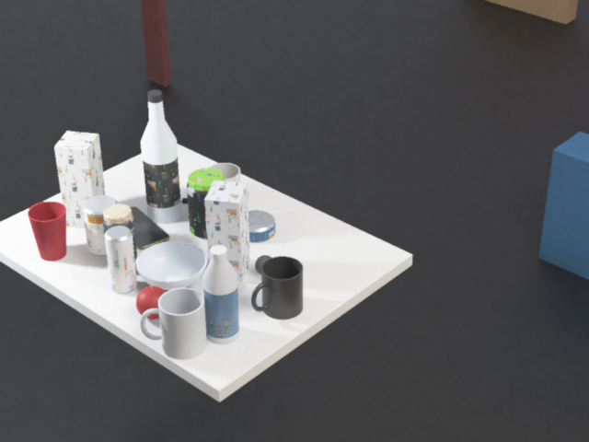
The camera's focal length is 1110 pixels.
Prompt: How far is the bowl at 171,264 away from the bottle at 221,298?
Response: ~0.30 metres

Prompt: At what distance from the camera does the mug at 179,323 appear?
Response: ~2.01 metres

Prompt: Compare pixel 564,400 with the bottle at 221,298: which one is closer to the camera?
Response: The bottle at 221,298

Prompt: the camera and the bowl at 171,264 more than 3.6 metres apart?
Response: No

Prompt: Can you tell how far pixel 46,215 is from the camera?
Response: ~2.33 metres

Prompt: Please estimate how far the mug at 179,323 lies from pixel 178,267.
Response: ~0.30 metres

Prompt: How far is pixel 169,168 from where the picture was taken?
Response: ~2.37 metres

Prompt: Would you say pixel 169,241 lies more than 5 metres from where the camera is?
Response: No

